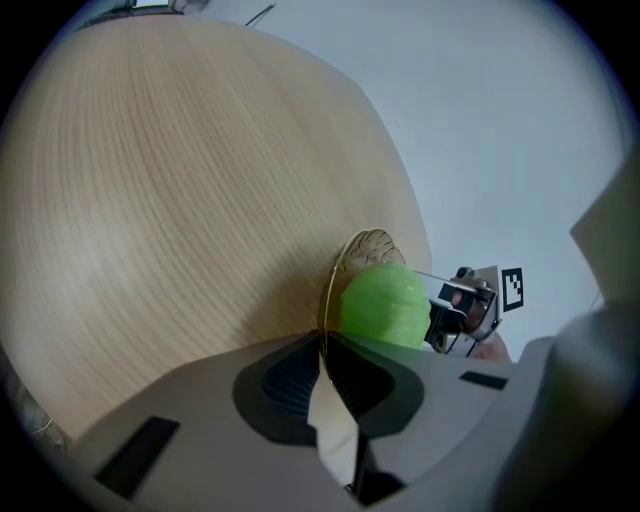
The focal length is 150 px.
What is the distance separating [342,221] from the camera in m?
0.172

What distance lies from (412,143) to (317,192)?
707 mm

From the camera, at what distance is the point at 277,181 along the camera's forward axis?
11.5 centimetres

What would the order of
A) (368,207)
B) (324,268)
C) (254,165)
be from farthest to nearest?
(368,207)
(324,268)
(254,165)

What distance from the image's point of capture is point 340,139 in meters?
0.204

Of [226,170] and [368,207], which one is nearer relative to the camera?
[226,170]

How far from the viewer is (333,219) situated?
160 millimetres

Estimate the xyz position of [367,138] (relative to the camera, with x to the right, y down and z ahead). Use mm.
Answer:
(112, -283, 303)

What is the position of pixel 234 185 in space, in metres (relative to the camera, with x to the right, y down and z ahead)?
(-0.059, -0.048, 0.089)

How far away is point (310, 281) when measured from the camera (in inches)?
5.05

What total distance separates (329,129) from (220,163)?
0.602ft

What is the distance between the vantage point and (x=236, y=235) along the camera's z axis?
0.289ft

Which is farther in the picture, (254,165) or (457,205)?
(457,205)

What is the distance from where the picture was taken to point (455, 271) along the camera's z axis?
716mm

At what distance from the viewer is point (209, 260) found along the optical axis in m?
0.075

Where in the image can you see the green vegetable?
(385, 303)

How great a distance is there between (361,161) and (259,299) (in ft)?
0.901

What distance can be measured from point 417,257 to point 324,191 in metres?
0.436
